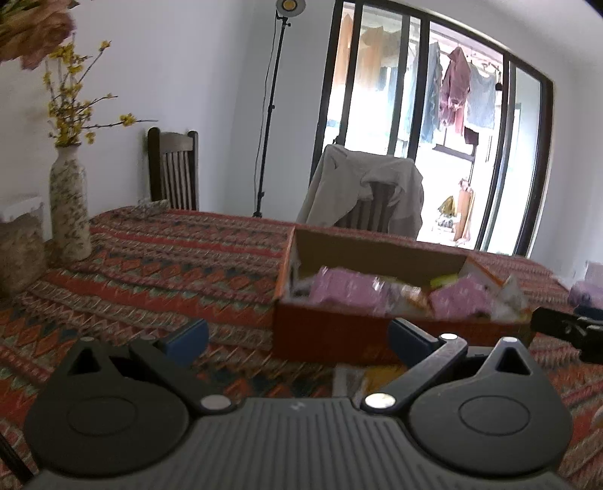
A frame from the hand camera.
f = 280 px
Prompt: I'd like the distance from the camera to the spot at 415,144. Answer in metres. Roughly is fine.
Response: Roughly 1.95 metres from the viewpoint.

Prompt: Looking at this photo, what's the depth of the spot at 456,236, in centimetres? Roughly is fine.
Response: About 365 centimetres from the camera.

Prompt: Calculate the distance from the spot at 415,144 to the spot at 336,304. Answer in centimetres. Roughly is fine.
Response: 207 centimetres

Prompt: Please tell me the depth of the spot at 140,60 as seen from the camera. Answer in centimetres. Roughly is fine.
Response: Maybe 57 centimetres.

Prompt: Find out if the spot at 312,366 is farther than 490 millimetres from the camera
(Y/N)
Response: N

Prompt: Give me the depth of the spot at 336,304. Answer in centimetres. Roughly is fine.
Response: Roughly 28 centimetres from the viewpoint.

